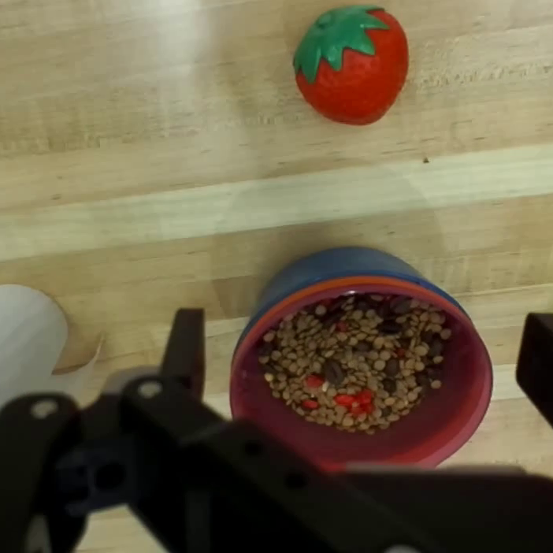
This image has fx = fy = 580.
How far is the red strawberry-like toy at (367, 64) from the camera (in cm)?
21.7
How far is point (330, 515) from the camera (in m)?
0.074
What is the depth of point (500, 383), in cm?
34.3
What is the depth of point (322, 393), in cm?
30.7
